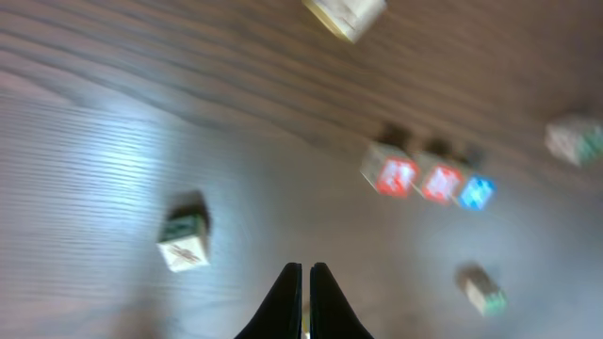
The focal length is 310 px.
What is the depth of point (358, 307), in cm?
37.1
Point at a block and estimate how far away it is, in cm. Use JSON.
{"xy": [183, 235], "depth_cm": 23.2}
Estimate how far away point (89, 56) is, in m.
0.186
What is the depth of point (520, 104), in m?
0.282
